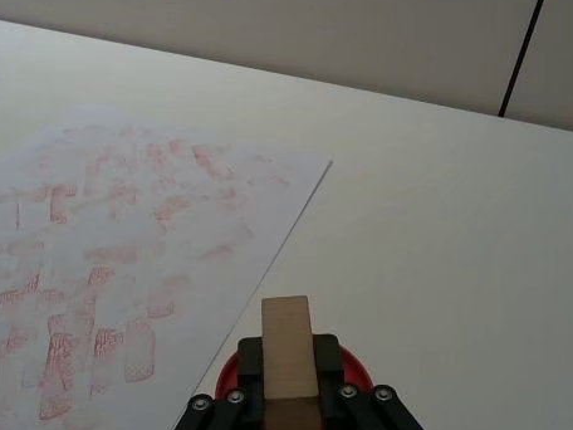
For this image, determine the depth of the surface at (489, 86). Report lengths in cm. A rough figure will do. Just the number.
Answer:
44
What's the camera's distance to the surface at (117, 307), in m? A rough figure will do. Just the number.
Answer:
0.24
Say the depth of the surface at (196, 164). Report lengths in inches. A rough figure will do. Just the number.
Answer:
14
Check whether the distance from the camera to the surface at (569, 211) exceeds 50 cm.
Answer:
No.
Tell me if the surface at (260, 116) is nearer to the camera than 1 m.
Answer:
Yes.
